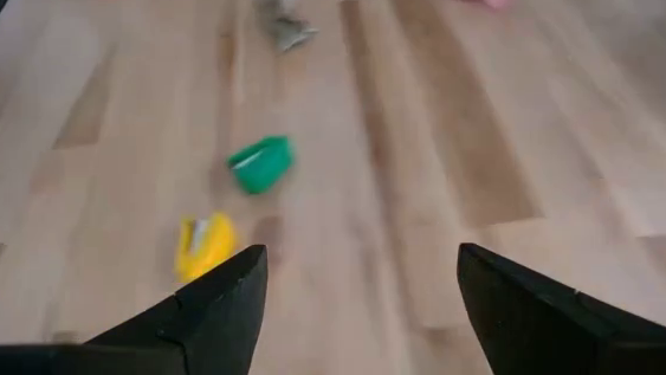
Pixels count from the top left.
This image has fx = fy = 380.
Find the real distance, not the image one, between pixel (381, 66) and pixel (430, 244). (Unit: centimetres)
14.6

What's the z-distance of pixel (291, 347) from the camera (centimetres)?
18.6

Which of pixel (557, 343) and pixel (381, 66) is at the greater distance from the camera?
pixel (381, 66)

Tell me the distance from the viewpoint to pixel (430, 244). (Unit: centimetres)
20.9

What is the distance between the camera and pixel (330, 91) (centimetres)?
27.8

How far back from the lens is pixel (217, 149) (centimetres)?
25.6

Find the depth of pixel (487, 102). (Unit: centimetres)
26.1

